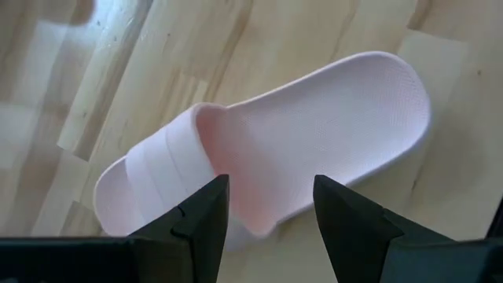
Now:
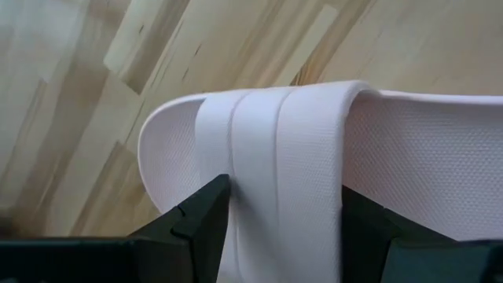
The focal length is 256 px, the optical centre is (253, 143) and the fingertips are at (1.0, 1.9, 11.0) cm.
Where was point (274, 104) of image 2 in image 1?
[163, 139]
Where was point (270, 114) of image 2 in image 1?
[164, 146]
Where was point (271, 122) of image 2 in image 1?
[167, 150]
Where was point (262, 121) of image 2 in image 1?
[163, 152]
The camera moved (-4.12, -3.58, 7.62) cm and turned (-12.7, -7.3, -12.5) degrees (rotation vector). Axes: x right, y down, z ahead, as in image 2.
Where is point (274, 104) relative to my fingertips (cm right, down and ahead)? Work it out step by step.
Same point in image 1: (163, 139)
Lens distortion: small
With the camera's turn undone = (163, 139) rotated by (12.7, 7.3, 12.5) degrees = (205, 66)
Shift in x = 205 - 274 = -69 px
Pixels from centre = 205 - 253 = -48 px
Depth = (focal length · move right - pixels from centre · move ahead) / shift = (256 · (-4.12) - (-48) · 7.62) / (-69) = (-1054.72 - (-365.76)) / (-69) = -688.96 / (-69) = 10.0 cm
Right of the camera = (x - centre x) · depth / focal length = (274 - 253) · 10.0 / 256 = 0.8 cm
Down from the camera = (y - centre y) · depth / focal length = (104 - 143) · 10.0 / 256 = -1.5 cm
From the fingertips = (right, down, depth) - fingertips = (0.8, -1.5, 10.0) - (1.0, 1.9, 11.0) = (-0.2, -3.4, -1.0) cm
Between the fingers? no
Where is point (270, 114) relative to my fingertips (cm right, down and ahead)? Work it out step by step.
Same point in image 1: (164, 146)
Lens distortion: small
With the camera's turn undone = (164, 146) rotated by (12.7, 7.3, 12.5) degrees = (205, 74)
Shift in x = 205 - 270 = -65 px
Pixels from centre = 205 - 253 = -48 px
Depth = (focal length · move right - pixels from centre · move ahead) / shift = (256 · (-4.12) - (-48) · 7.62) / (-65) = (-1054.72 - (-365.76)) / (-65) = -688.96 / (-65) = 10.6 cm
Right of the camera = (x - centre x) · depth / focal length = (270 - 253) · 10.6 / 256 = 0.7 cm
Down from the camera = (y - centre y) · depth / focal length = (114 - 143) · 10.6 / 256 = -1.2 cm
From the fingertips = (right, down, depth) - fingertips = (0.7, -1.2, 10.6) - (1.0, 1.9, 11.0) = (-0.3, -3.1, -0.4) cm
Between the fingers? no
